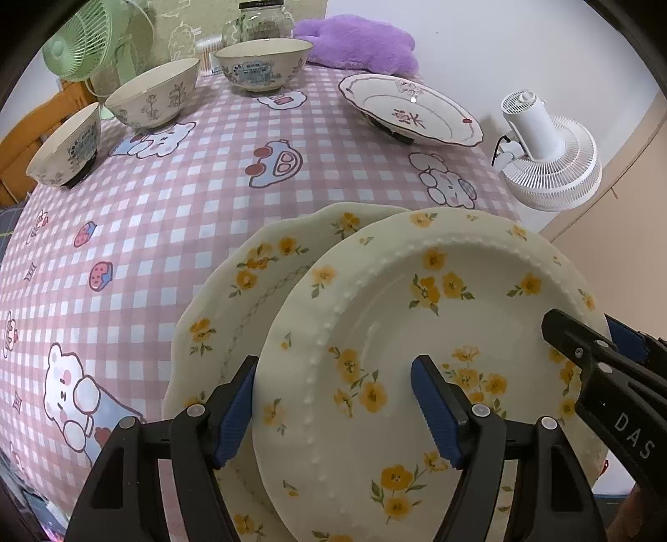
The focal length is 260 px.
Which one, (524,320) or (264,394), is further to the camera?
(524,320)

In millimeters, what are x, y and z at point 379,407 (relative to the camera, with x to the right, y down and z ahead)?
(20, 55, 111)

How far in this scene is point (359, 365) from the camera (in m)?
0.113

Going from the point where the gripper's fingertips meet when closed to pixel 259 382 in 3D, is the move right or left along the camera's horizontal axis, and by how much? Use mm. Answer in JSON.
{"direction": "left", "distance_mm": 30}

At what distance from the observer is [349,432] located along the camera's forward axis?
0.334 feet

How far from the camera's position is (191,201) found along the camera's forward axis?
170 mm

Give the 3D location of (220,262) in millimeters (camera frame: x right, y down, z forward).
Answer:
(-75, -19, 153)

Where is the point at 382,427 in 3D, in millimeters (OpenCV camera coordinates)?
(22, 65, 108)

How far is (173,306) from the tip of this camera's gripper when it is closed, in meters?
0.106

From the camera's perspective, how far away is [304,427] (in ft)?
0.286

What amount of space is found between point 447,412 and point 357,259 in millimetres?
72

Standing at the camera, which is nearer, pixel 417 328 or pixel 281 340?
pixel 281 340

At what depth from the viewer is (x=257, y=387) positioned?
9.3 cm

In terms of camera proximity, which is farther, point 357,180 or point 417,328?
point 357,180

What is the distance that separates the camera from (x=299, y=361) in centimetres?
9.6

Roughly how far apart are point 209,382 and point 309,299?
60 millimetres

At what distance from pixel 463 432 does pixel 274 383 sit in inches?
2.77

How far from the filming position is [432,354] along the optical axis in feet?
0.402

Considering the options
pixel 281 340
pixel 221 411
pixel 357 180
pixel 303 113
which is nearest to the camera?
pixel 221 411

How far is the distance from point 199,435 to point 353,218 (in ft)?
0.408

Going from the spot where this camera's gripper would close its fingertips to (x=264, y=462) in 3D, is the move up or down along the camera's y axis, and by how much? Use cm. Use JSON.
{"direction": "down", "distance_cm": 3.3}

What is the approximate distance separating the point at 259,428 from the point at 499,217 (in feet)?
0.523

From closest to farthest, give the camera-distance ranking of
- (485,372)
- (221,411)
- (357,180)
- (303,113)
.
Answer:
(221,411) → (485,372) → (357,180) → (303,113)

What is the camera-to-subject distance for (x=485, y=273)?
12.1cm

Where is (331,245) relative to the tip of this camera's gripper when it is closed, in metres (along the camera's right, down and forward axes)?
(-0.003, -0.060, 0.007)

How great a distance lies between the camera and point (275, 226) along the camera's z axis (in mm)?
123

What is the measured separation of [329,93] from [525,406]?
381 millimetres
